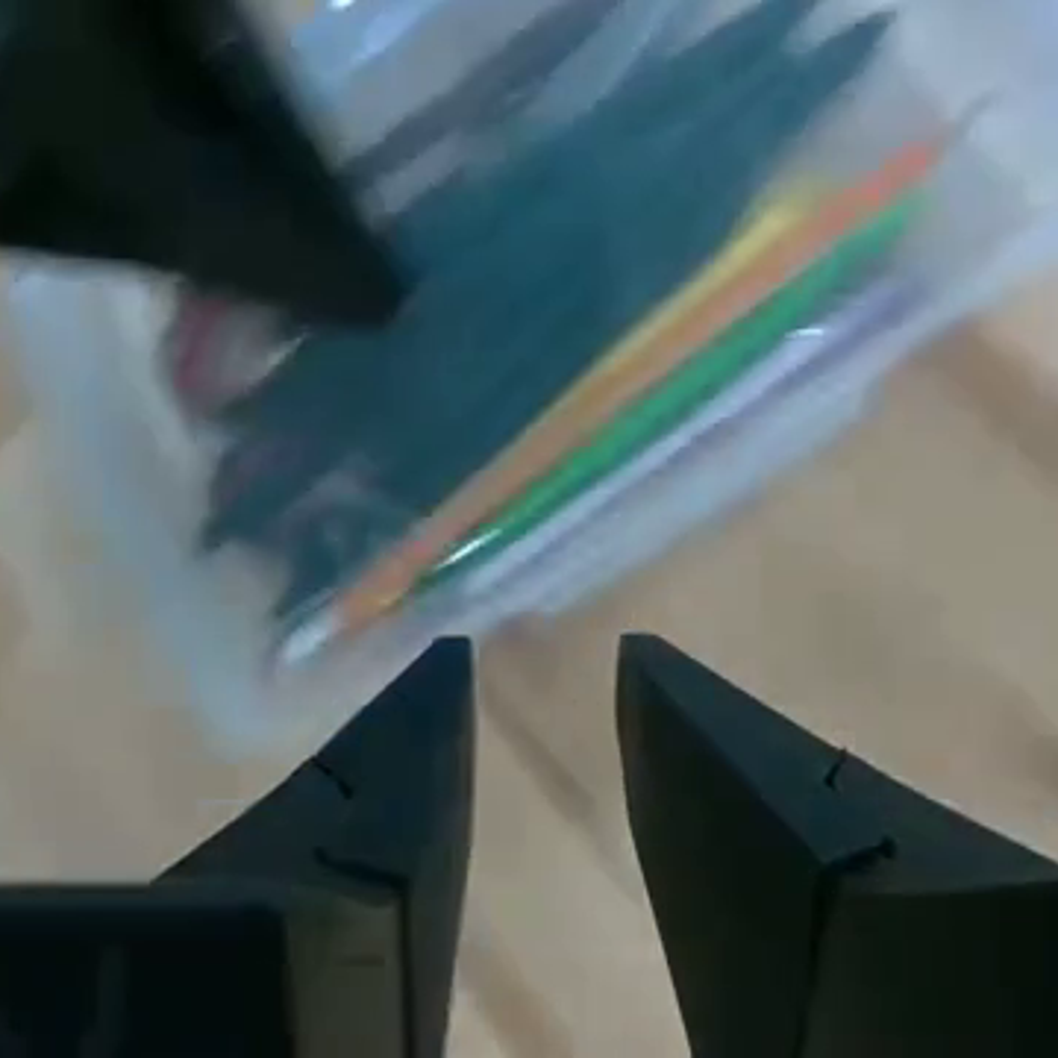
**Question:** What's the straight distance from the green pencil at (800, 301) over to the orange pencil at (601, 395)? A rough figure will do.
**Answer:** Straight line: 5 centimetres.

